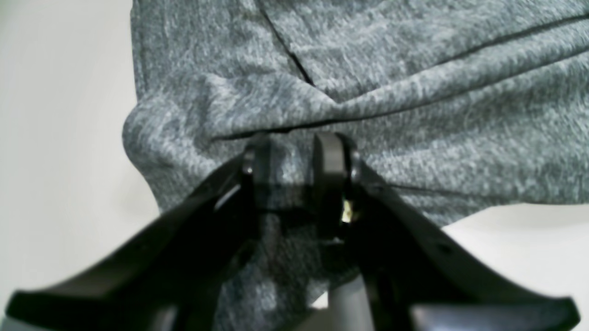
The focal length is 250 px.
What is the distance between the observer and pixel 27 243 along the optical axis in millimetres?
163

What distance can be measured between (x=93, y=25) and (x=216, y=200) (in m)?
0.204

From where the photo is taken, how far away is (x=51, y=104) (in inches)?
7.14

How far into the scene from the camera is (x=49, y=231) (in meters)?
0.162

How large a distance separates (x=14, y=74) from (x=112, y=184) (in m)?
0.136

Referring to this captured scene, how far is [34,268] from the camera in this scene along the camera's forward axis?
6.24 inches

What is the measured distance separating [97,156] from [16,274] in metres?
0.093

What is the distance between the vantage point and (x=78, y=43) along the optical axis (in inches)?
7.32

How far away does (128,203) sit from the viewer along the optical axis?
0.155m

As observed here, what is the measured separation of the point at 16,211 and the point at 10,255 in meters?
0.030

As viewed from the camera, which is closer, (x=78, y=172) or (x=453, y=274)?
(x=453, y=274)

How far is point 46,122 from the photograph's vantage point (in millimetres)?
179

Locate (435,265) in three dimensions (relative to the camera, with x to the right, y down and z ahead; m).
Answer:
(0.030, 0.021, 0.054)

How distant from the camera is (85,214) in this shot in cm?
16.0

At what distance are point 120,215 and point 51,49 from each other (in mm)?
151

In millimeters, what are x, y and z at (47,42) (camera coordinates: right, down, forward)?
(-198, -99, 192)

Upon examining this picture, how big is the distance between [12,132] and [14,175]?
34mm

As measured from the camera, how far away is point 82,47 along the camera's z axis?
7.28 inches

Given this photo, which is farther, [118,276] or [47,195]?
[47,195]

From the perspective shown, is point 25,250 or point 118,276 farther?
point 25,250

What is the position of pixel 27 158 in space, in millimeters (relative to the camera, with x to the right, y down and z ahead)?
(-194, -7, 175)
